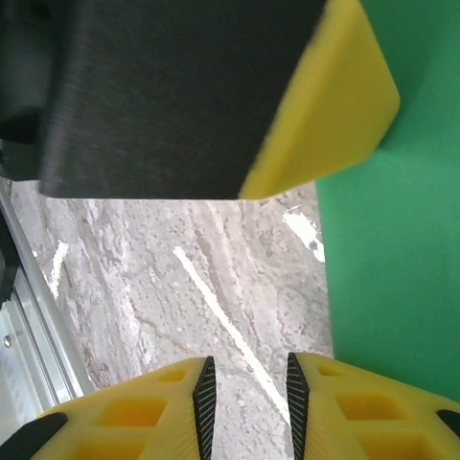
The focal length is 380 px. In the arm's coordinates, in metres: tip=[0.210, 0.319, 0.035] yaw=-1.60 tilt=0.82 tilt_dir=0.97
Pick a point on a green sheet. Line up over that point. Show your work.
Green sheet: at (439, 225)
Where the gripper would land: (303, 347)
Error right in the image ≈ 0.038 m
Error up in the image ≈ 0.036 m
Image right, in the arm's axes = (cos(yaw), sin(yaw)) = (cos(-1.60), sin(-1.60)) = (-0.029, -1.000)
Image up, in the arm's axes = (-sin(yaw), cos(yaw)) = (1.000, -0.029)
Move = error right * image right + error up * image up = 0.038 * (-0.029, -1.000) + 0.036 * (1.000, -0.029) = (0.035, -0.039) m
Target = tip + move = (0.210, 0.319) + (0.035, -0.039) = (0.245, 0.280) m
Length of the move = sqrt(0.035^2 + (-0.039)^2) = 0.052 m
Lined up before moving (within 0.02 m)? 0.052 >= 0.02, so no
